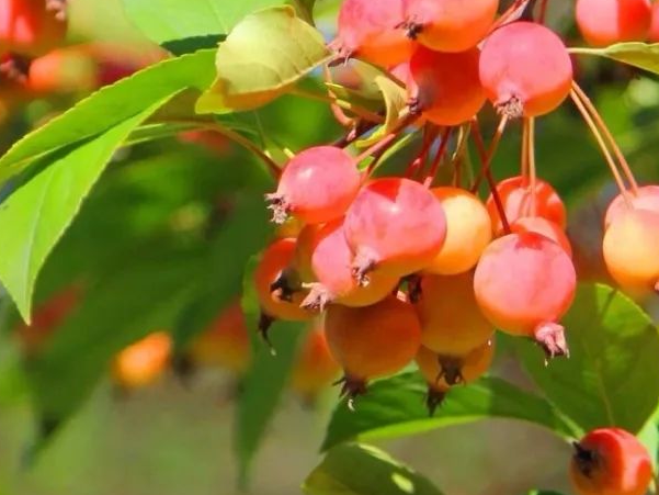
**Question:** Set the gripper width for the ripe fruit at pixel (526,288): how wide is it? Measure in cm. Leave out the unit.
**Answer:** 1.5

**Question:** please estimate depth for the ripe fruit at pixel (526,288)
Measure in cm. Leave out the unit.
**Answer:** 40.4

